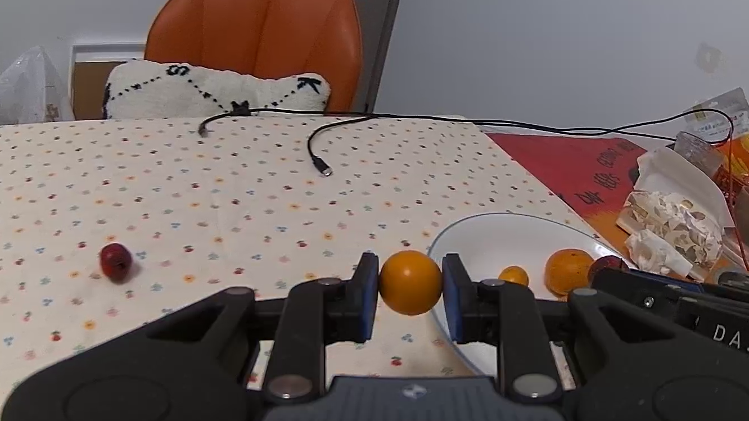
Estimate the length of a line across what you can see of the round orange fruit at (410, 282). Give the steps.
Physical span ≈ 2.2 cm
Endpoints: (410, 250), (410, 316)
Span in pixels = 316 - 250 = 66 px
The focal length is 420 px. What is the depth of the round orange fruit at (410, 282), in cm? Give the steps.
Depth = focal length * physical span / span in pixels = 420 * 2.2 / 66 = 14.0 cm
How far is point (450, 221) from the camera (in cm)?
39.7
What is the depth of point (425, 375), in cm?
23.4
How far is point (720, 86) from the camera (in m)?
0.692
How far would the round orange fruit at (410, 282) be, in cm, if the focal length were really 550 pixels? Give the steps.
Depth = focal length * physical span / span in pixels = 550 * 2.2 / 66 = 18.3 cm
